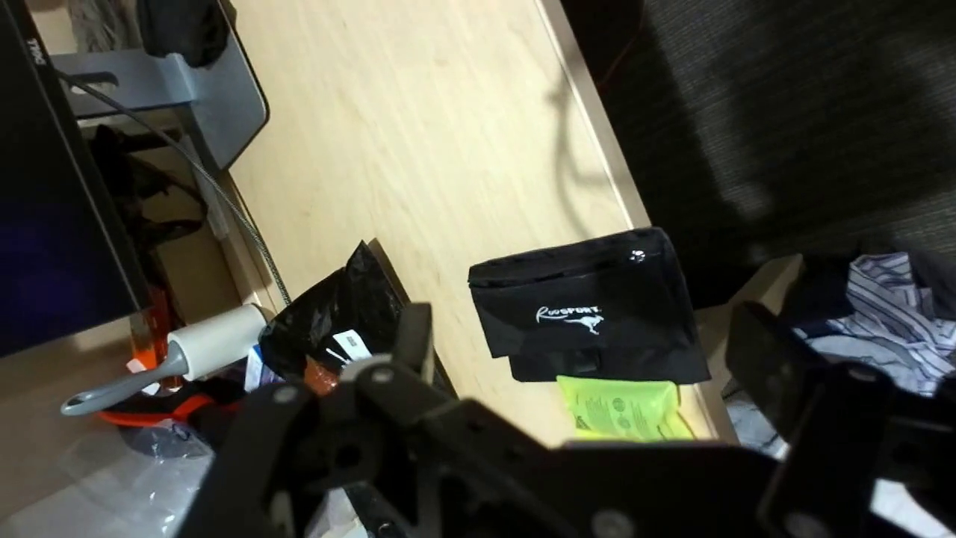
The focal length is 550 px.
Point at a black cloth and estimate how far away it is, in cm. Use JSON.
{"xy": [585, 279], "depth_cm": 35.6}
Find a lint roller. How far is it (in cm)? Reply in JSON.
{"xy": [220, 341], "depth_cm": 69.1}
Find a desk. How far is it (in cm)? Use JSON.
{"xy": [417, 134], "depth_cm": 46.1}
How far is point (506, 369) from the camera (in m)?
0.476
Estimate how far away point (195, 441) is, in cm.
70.4
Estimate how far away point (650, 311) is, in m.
0.340
